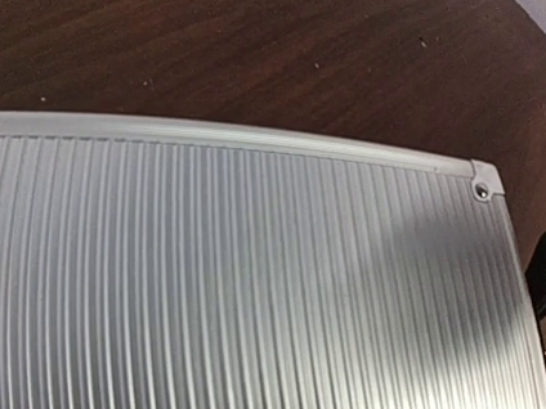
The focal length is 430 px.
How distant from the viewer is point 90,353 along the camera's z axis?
94mm

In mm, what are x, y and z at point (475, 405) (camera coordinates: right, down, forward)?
(63, 63, 115)

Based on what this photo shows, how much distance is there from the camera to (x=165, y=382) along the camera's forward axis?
0.096 m

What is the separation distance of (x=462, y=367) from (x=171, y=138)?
112 millimetres

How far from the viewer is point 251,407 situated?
0.099 meters

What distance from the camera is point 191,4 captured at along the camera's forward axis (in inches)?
9.17

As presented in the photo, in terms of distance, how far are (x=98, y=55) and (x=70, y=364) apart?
15.8 centimetres

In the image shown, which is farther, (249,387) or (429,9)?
(429,9)

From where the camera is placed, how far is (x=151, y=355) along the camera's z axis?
0.321ft

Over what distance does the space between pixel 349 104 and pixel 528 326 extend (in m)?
0.154

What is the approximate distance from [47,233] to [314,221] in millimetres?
74

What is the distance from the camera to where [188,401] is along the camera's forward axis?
96mm

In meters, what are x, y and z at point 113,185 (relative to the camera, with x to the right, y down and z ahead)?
(-0.043, -0.006, 0.112)

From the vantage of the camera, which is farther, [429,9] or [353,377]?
[429,9]

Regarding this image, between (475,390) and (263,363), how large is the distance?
7.0cm

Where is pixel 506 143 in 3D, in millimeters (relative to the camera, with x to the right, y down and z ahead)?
(169, -49, 284)

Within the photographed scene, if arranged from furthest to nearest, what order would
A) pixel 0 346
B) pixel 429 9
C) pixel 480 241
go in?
1. pixel 429 9
2. pixel 480 241
3. pixel 0 346

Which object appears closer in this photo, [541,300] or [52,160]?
[52,160]

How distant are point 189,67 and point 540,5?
448 millimetres

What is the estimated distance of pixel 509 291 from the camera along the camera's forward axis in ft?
0.453

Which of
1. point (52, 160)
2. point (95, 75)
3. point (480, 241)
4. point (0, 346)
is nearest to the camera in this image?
point (0, 346)

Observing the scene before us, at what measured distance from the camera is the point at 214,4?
0.238 meters

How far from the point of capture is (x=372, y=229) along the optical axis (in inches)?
5.15
